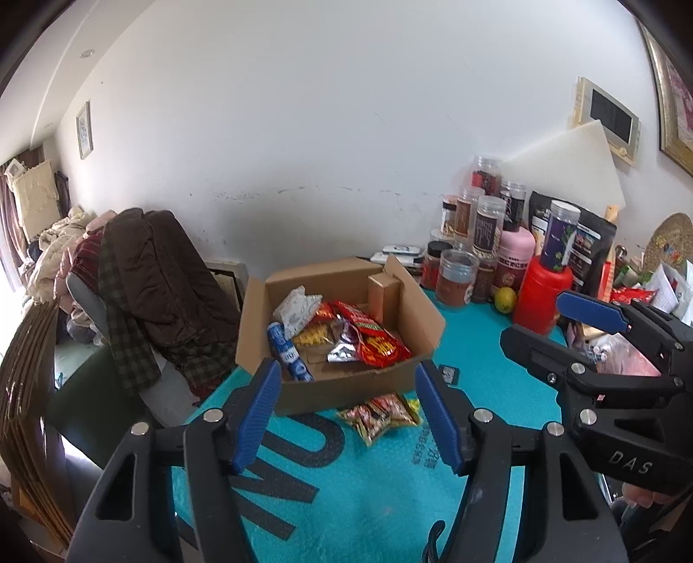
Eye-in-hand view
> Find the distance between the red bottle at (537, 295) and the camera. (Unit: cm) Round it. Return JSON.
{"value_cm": 40}
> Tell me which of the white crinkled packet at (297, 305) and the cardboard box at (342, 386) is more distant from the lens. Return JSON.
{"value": "white crinkled packet"}
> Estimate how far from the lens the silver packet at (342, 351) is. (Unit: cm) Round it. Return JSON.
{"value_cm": 40}
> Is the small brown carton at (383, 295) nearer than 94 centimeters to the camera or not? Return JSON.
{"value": true}
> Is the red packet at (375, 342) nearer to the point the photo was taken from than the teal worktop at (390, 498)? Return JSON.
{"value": false}
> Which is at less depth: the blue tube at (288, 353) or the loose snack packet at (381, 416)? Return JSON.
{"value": "loose snack packet"}
